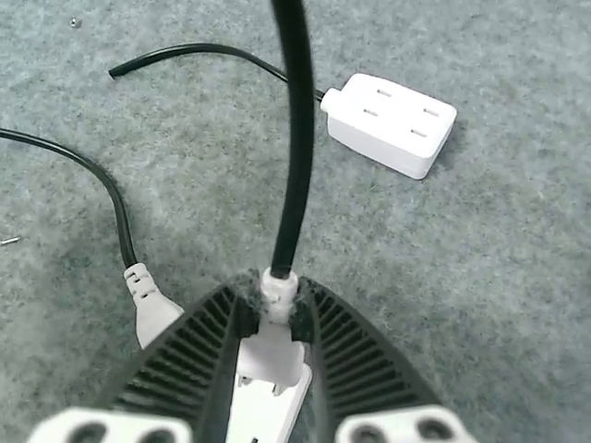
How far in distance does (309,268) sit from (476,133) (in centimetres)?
10.4

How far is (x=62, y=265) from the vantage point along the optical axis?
0.202 m

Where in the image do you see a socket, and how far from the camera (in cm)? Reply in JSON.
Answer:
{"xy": [261, 412], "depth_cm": 15.9}

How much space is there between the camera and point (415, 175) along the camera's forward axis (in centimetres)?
19.4

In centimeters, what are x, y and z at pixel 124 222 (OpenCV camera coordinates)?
(-8.1, 0.3, 20.5)

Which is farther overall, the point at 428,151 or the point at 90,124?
the point at 90,124

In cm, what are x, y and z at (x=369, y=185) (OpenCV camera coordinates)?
(3.7, -1.5, 19.8)

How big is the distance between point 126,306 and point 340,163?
12.0cm

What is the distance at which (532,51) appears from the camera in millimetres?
218

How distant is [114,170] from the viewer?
0.221m

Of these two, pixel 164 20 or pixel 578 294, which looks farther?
pixel 164 20

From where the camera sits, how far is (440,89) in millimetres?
216

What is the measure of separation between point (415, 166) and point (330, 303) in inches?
4.00

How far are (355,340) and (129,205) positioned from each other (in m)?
0.152

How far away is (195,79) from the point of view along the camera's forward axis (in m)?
0.244

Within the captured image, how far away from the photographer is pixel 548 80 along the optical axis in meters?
0.210

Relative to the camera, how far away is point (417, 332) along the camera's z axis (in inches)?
6.73

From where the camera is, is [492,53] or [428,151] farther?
[492,53]
